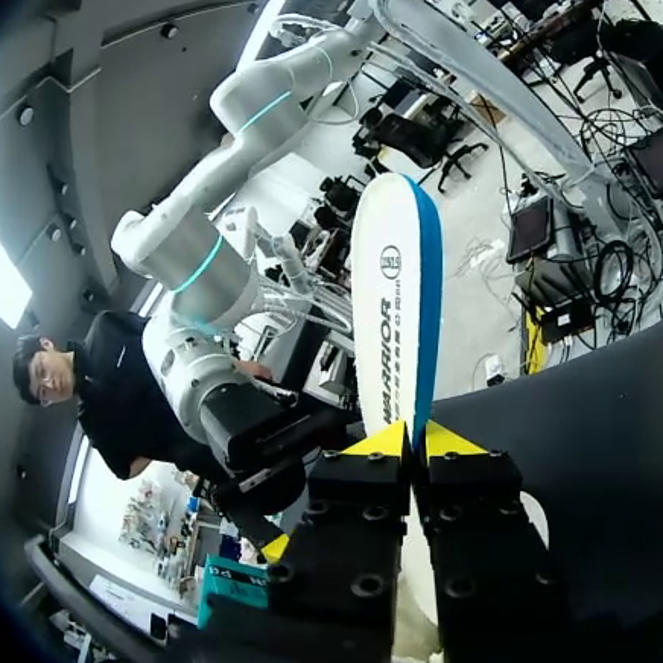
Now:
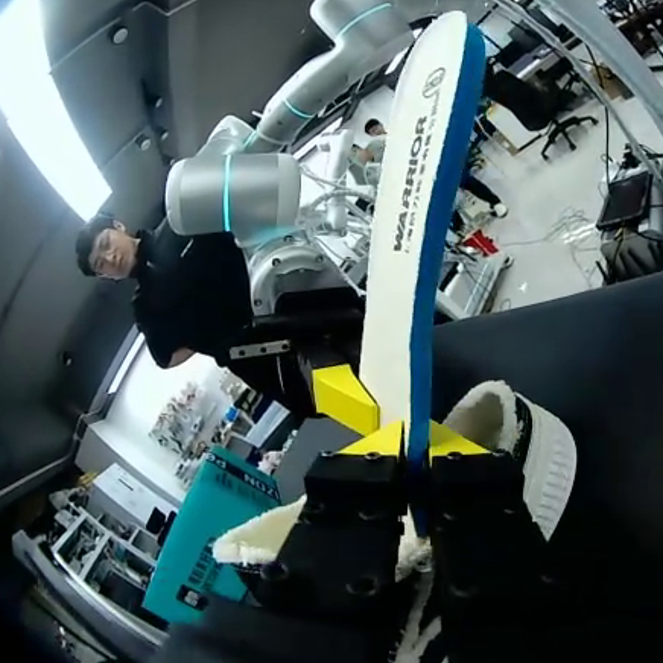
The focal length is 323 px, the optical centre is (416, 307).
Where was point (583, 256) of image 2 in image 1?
[497, 284]
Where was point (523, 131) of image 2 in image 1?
[417, 169]
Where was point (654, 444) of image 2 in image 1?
[603, 496]
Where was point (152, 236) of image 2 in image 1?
[84, 348]
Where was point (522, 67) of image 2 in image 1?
[409, 105]
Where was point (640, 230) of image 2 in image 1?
[550, 256]
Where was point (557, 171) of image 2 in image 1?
[455, 202]
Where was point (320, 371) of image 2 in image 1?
hidden
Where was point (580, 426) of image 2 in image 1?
[543, 493]
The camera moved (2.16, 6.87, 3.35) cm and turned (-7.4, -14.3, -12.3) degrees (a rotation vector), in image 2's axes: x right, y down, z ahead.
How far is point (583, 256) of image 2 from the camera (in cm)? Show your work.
In image 1: (497, 284)
Lens distortion: too large to triangulate
Depth by eye ~ 147.2 cm
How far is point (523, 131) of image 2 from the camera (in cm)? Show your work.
In image 1: (417, 169)
Lens distortion: too large to triangulate
Depth by eye ~ 334.0 cm
